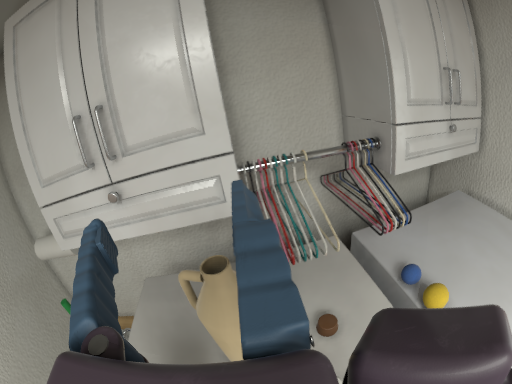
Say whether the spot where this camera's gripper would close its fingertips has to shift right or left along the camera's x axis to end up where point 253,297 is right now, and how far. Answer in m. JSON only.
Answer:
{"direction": "right", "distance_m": 0.018}

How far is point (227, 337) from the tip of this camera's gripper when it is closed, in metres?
0.236

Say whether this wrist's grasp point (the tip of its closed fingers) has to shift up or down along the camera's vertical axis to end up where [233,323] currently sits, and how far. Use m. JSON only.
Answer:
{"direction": "down", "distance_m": 0.182}

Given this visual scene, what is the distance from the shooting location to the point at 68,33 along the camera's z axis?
285 mm

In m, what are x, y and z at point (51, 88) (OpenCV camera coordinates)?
(-0.494, -0.250, 0.326)

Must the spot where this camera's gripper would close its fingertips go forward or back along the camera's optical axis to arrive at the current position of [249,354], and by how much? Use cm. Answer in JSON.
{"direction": "back", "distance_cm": 14.1}

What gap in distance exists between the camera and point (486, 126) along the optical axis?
0.547 metres

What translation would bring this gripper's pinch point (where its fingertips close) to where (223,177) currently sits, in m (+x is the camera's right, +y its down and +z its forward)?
(-0.054, -0.039, 0.298)

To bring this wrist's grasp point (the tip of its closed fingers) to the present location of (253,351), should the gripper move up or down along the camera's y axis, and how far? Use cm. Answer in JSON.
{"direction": "down", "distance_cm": 3.9}

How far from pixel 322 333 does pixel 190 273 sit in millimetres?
314

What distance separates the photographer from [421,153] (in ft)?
1.861

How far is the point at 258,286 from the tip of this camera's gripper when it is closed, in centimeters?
12.1

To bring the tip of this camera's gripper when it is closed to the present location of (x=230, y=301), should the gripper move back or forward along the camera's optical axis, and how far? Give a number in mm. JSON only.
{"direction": "forward", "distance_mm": 90}

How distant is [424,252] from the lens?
526 millimetres

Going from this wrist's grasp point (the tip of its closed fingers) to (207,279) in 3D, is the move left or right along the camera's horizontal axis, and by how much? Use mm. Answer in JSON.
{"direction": "left", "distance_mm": 47}

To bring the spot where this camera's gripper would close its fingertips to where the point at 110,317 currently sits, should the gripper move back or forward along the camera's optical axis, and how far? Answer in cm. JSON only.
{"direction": "back", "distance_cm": 10.5}

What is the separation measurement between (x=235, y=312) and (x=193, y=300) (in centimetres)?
12.4

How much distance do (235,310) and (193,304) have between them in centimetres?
13.2

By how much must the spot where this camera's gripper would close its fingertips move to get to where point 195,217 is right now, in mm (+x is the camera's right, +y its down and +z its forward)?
(-127, 55, 324)

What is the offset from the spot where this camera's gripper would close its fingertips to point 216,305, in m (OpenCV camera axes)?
(-0.037, 0.154, 0.088)
